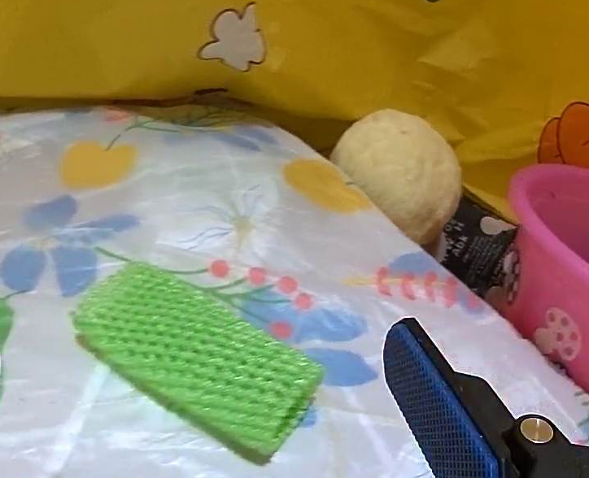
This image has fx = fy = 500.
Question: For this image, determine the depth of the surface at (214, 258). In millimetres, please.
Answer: 304 millimetres

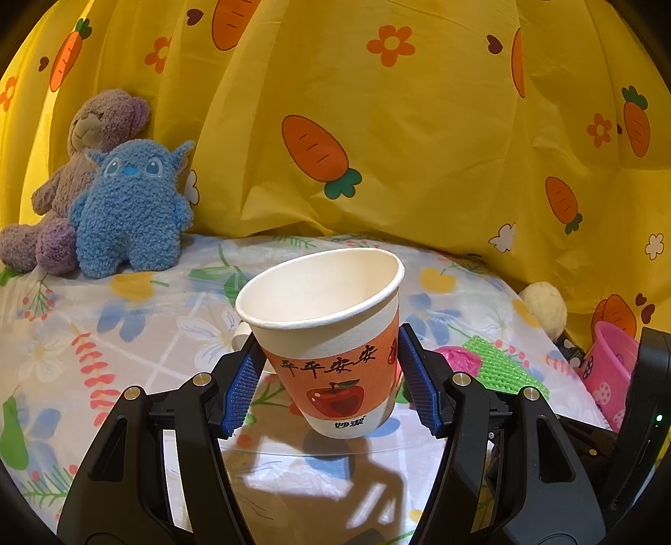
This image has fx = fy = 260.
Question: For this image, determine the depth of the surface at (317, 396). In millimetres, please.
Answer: 90 millimetres

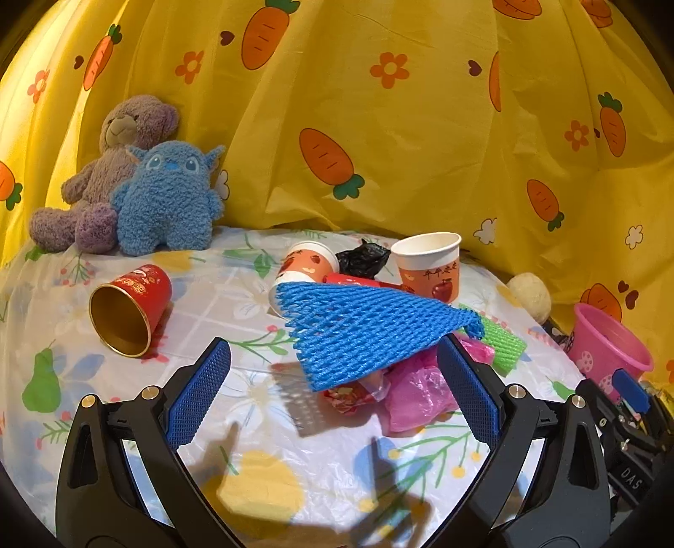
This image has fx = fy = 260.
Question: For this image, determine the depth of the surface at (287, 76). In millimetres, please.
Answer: 304 millimetres

